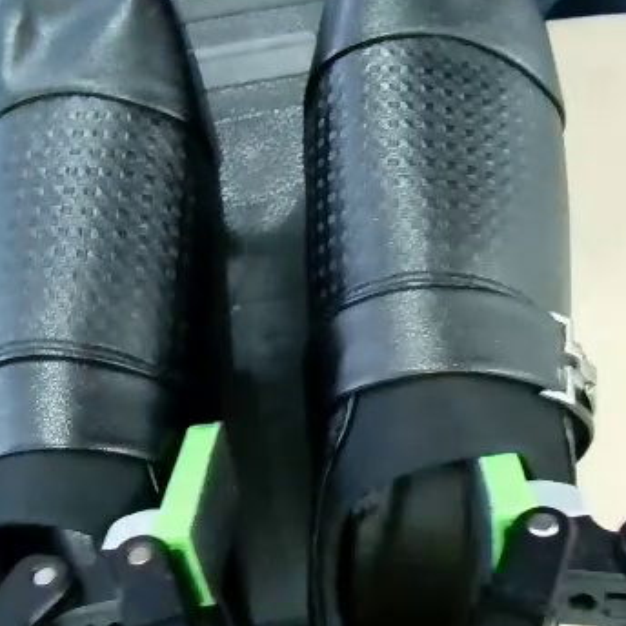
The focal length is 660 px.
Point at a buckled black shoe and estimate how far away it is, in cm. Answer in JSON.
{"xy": [437, 217], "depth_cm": 14.7}
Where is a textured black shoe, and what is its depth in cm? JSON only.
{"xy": [86, 171], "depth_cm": 15.5}
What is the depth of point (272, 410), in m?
0.214
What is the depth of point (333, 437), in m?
0.130
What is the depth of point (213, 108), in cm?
21.5
